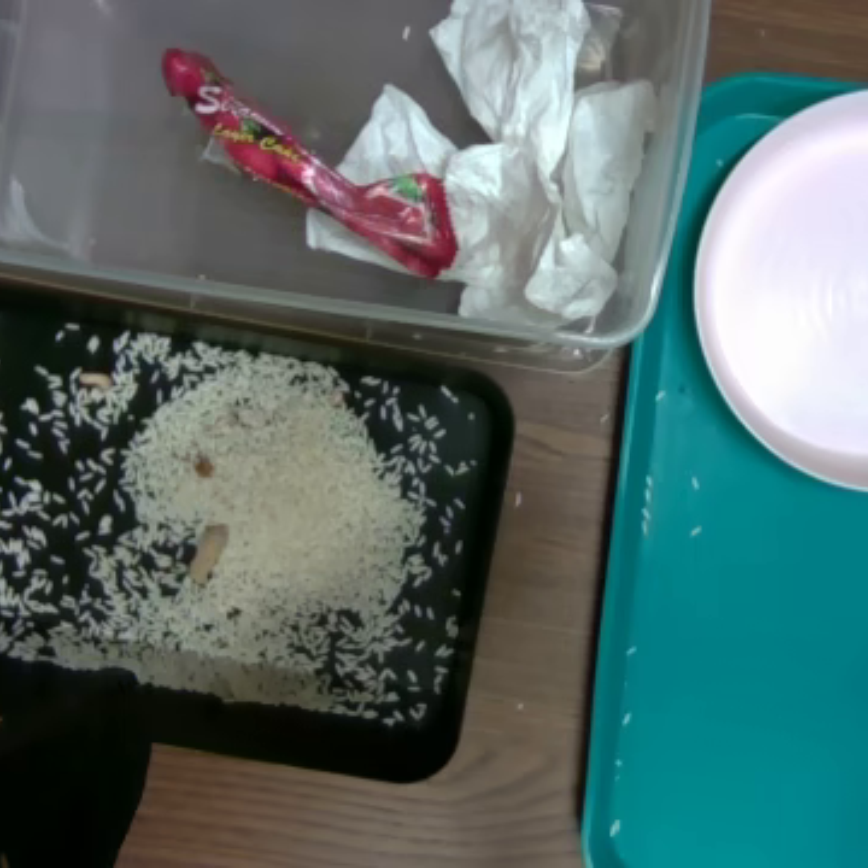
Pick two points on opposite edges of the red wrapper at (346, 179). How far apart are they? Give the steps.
Physical size ~ 13.4 cm
Edges: (165, 73), (456, 244)
Apparent size = sqrt((456 - 165)**2 + (244 - 73)**2) = 338 px
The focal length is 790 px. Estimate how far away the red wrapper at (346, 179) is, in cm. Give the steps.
Depth = focal length * physical size / apparent size = 790 * 13.4 / 338 = 31.3 cm
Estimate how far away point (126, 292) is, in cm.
36.8
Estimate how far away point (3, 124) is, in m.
0.37
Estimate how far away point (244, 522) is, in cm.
37.5
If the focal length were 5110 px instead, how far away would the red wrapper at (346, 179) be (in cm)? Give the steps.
Depth = focal length * physical size / apparent size = 5110 * 13.4 / 338 = 202.6 cm
